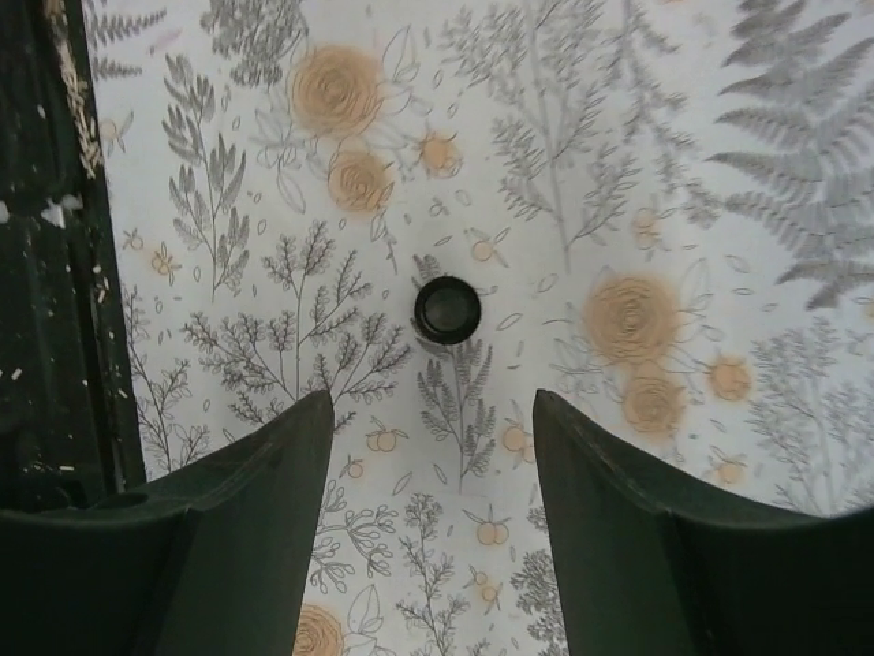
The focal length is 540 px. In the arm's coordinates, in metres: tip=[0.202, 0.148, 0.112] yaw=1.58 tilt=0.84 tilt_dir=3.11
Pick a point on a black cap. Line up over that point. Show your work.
Black cap: pixel (447, 313)
Spot straight below the gripper: (425, 367)
Error right in the image: about 0.009 m
Error up in the image: about 0.025 m
Image right, in the arm's axes = (cos(yaw), sin(yaw)) = (cos(1.58), sin(1.58)) = (-0.009, 1.000)
Image up, in the arm's axes = (-sin(yaw), cos(yaw)) = (-1.000, -0.009)
Move = error right * image right + error up * image up = 0.009 * (-0.009, 1.000) + 0.025 * (-1.000, -0.009) = (-0.025, 0.009) m
New position = tip + move = (0.202, 0.148) + (-0.025, 0.009) = (0.177, 0.157) m
Distance to move = sqrt((-0.025)^2 + 0.009^2) = 0.027 m
Lined up before moving (within 0.02 m)? 0.027 >= 0.02, so no
